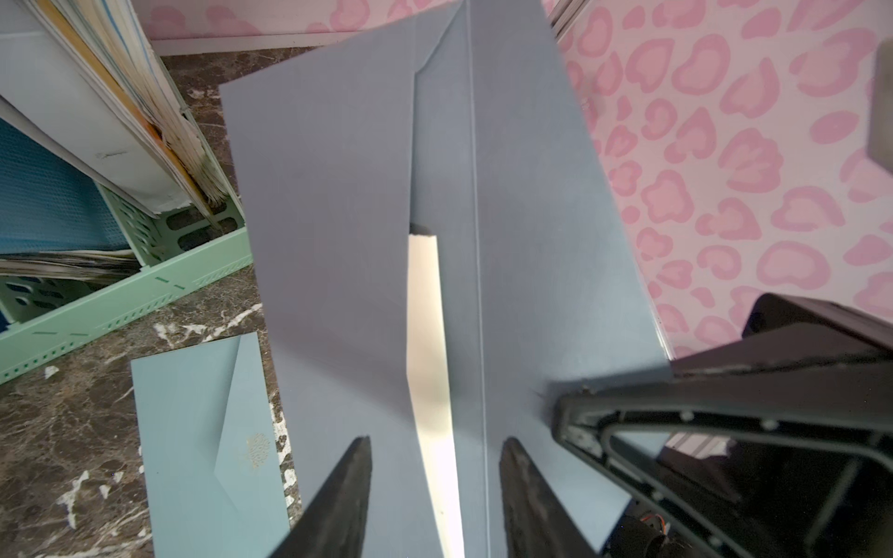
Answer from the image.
To touch the light blue envelope at column 218, row 514 and then the grey envelope at column 432, row 111, should the gripper travel to the left or right?
(a) left
(b) right

(b) right

In an unmirrored copy of the camera image, which side of the light blue envelope at column 218, row 514 would the grey envelope at column 432, row 111 appear on: right or left?
(a) left
(b) right

(b) right

In a camera coordinate system whose z axis points into the scene, would the light blue envelope at column 218, row 514 sit at a higher z than the grey envelope at column 432, row 111?
(a) no
(b) yes

(b) yes

If the lens is focused on the grey envelope at column 432, row 111, should I tell the photographer to turn the focus nearer or farther to sharpen the light blue envelope at column 218, row 514?
(a) farther
(b) nearer

(a) farther

